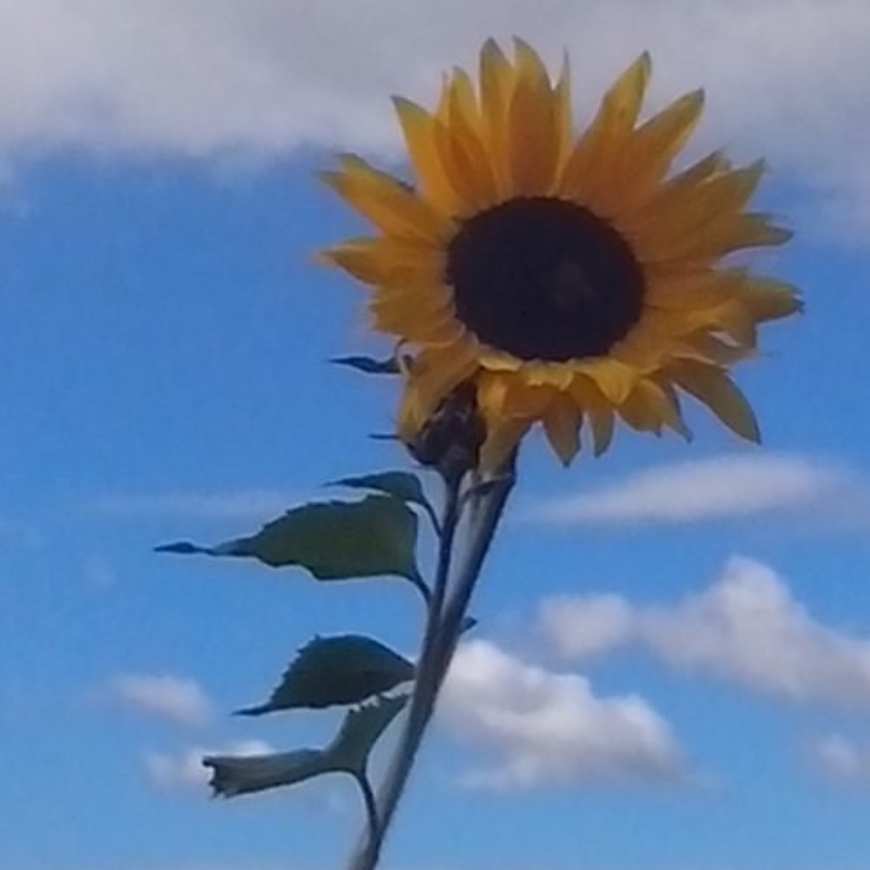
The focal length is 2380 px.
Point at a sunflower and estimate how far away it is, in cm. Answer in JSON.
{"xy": [559, 260], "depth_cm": 98.1}
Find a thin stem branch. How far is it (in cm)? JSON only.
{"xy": [368, 801], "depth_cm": 91.5}
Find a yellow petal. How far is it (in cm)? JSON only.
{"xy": [531, 127], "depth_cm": 99.1}
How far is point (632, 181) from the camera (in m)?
1.001
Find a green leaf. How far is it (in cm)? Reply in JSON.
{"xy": [331, 542], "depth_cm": 96.5}
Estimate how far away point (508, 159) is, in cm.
98.6
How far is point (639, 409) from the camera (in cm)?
91.6
